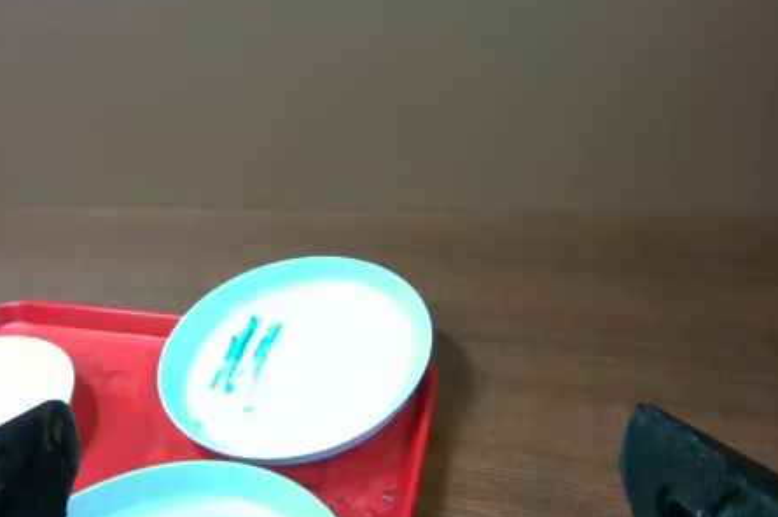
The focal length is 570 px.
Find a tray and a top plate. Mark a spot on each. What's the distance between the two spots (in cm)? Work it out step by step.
Tray: pixel (112, 337), depth ≈ 45.8 cm
Top plate: pixel (294, 357), depth ≈ 39.3 cm
Offset across the image ≈ 15.4 cm
Depth offset = 45.8 − 39.3 = 6.5 cm
Total distance = √(offset across the image² + depth offset²) = √(15.4² + 6.5²) = 16.7 cm
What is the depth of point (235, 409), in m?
0.358
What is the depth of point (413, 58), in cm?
56.9
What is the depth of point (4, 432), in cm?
7.7
